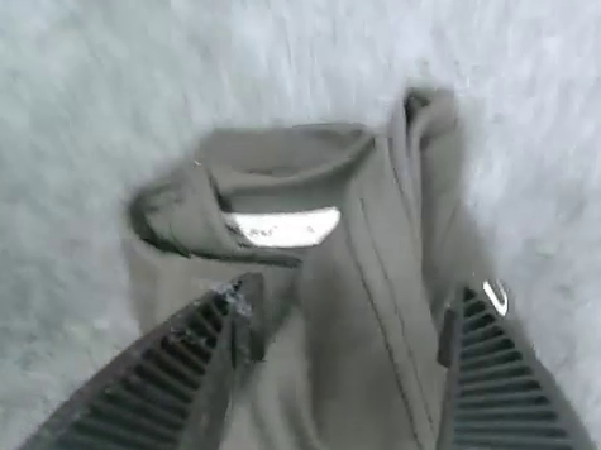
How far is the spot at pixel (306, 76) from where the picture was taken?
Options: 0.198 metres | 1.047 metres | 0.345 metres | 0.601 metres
0.198 metres
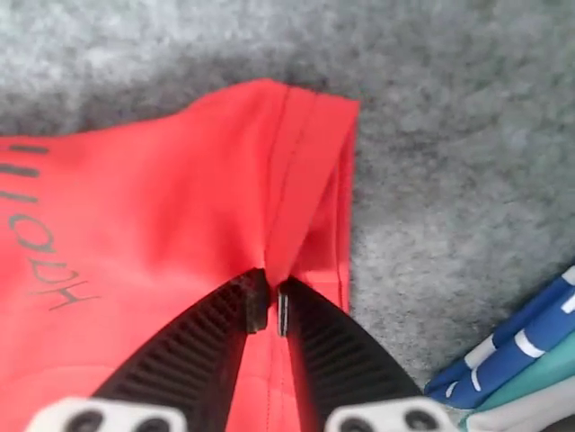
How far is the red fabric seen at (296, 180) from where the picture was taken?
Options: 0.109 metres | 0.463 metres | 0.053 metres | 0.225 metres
0.109 metres
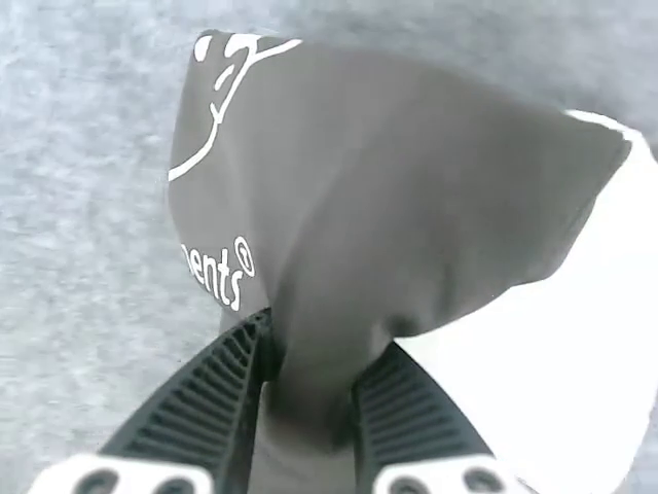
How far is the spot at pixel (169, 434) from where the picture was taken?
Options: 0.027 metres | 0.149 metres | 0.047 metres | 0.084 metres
0.084 metres
